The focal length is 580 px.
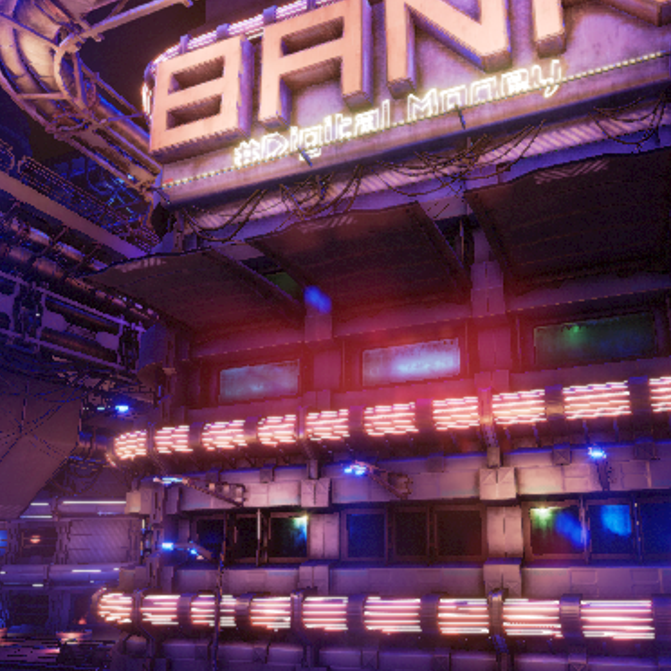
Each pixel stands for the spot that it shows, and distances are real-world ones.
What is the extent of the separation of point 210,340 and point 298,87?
8090 millimetres

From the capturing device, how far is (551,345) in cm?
1444

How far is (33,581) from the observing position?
42.9 m

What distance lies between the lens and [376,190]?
17356 mm

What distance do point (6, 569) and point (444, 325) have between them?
140 feet

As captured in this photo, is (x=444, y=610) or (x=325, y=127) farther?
(x=325, y=127)

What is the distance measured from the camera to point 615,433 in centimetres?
1224

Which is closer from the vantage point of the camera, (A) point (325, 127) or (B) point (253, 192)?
(A) point (325, 127)

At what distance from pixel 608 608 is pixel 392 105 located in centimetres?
1409

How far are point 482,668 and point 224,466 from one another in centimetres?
918

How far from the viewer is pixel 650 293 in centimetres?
1308

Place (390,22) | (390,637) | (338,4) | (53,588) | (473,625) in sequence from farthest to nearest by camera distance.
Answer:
(53,588)
(338,4)
(390,22)
(390,637)
(473,625)

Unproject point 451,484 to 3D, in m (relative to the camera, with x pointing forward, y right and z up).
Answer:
(13.86, 2.94, -3.75)

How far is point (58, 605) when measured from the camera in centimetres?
4200

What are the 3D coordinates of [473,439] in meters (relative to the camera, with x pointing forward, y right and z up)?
(13.99, 3.51, -2.64)

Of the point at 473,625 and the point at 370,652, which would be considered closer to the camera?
the point at 473,625

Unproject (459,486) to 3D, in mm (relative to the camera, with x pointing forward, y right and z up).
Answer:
(13756, 3108, -3779)

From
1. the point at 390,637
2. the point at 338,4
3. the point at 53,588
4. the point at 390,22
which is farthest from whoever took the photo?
the point at 53,588

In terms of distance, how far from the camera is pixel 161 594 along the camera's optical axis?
658 inches

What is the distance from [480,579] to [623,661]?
11.5ft

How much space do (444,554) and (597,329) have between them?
276 inches

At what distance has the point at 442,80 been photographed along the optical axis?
16.4m

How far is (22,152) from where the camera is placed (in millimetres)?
67760
